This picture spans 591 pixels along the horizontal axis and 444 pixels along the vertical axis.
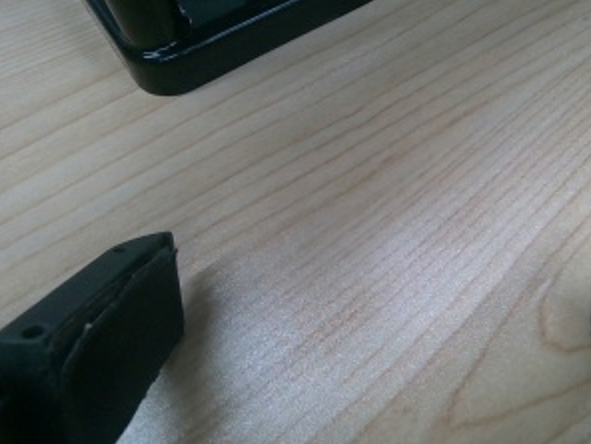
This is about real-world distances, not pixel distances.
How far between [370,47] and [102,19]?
0.265 feet

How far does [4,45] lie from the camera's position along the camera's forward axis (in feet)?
0.490

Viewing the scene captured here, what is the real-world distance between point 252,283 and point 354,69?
2.84 inches

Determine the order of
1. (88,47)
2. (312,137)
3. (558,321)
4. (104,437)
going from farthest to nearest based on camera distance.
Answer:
(88,47) > (312,137) > (558,321) > (104,437)

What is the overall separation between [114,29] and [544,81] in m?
0.126

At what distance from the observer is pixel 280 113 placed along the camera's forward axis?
12.6 centimetres

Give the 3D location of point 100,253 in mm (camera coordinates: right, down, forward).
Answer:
(-47, 8, 111)

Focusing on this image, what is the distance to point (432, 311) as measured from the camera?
9.5 centimetres

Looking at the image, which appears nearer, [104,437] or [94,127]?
[104,437]

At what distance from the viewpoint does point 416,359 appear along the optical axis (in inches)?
3.59

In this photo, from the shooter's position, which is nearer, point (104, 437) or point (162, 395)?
point (104, 437)

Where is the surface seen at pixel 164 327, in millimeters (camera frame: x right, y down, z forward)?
(-24, 19, 82)

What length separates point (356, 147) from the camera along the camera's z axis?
0.117m

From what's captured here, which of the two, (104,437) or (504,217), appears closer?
(104,437)

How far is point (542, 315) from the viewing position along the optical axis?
0.302ft

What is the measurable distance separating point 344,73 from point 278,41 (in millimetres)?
24

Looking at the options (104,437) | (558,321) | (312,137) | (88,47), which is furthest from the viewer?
(88,47)

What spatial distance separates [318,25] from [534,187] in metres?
0.083

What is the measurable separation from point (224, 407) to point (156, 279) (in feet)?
0.106

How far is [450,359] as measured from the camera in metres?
0.090

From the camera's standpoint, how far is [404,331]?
0.309ft

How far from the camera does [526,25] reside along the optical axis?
132mm

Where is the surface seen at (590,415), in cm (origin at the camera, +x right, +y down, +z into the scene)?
(6.0, 4.0, 8.2)
